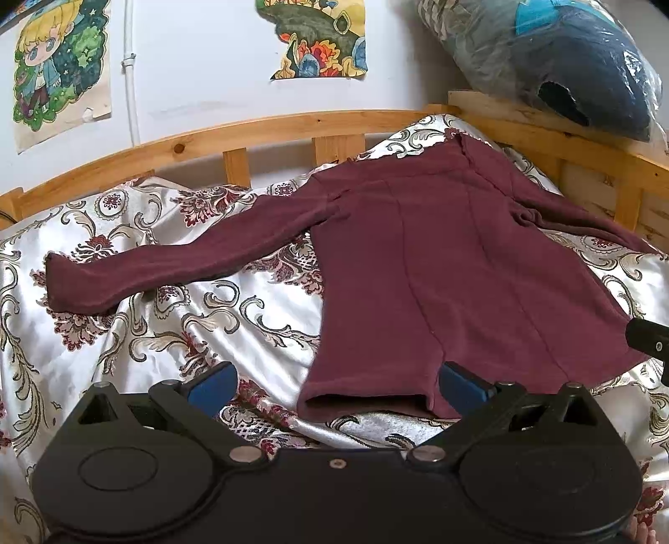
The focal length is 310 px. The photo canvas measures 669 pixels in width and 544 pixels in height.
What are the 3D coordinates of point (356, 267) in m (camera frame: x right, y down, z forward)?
(0.023, -0.028, 0.392)

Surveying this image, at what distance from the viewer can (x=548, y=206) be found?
43.8 cm

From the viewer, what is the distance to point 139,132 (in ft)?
1.609

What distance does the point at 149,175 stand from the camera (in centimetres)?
49.4

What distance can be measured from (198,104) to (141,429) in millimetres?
669

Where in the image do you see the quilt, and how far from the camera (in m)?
(167, 327), 0.323 m

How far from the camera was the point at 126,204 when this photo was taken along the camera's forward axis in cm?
43.1

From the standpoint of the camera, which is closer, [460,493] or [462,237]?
[460,493]

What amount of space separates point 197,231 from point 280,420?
0.364 meters

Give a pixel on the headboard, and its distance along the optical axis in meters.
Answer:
[268,130], 0.554 meters

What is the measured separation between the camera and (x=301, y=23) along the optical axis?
1.674ft

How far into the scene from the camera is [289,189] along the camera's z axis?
56.1 cm

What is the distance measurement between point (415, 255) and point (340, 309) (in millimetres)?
130

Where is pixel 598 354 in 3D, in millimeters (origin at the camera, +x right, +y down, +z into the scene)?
(270, 66, 239)

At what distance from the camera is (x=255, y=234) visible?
0.432m

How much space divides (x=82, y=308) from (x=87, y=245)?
0.428 feet

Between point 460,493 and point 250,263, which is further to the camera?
point 250,263

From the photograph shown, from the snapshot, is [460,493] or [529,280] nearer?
[460,493]

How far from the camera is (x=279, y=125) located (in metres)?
0.558
